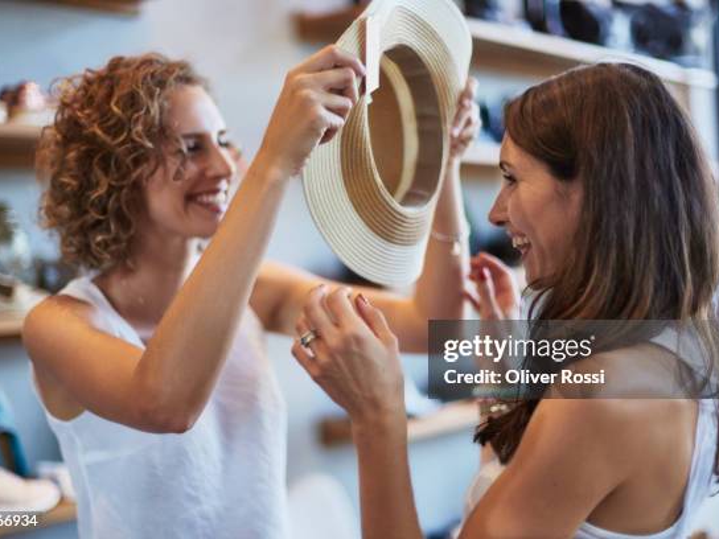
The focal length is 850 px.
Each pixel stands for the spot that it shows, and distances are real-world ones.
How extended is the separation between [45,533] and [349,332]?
122 cm

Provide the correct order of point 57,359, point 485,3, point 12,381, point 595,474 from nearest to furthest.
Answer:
point 595,474 < point 57,359 < point 12,381 < point 485,3

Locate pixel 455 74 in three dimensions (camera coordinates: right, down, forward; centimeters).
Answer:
(11, -23, 101)

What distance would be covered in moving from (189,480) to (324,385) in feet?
1.03

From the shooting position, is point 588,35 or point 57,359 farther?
point 588,35

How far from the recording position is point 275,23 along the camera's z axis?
209 cm

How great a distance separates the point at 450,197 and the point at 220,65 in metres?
1.07

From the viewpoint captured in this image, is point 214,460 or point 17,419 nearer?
point 214,460

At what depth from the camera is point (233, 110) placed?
2.02m

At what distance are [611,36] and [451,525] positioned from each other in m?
1.61

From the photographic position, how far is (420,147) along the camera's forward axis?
3.35 feet

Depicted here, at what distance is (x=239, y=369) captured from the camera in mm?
1091

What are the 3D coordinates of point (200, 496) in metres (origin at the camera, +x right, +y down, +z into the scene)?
(-0.19, 0.27, 1.00)

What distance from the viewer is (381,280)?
0.91 metres

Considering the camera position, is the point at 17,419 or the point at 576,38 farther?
the point at 576,38

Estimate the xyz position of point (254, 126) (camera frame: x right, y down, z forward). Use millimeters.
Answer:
(-257, -351, 2069)

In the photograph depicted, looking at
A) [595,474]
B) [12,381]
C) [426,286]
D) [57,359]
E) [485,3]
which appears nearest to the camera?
[595,474]

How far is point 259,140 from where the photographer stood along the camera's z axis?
2.07m

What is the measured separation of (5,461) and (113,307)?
2.36 feet

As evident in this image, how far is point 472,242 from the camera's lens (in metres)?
2.44

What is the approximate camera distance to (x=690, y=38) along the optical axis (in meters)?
3.11

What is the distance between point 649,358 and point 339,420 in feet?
4.88

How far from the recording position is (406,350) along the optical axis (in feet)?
4.23
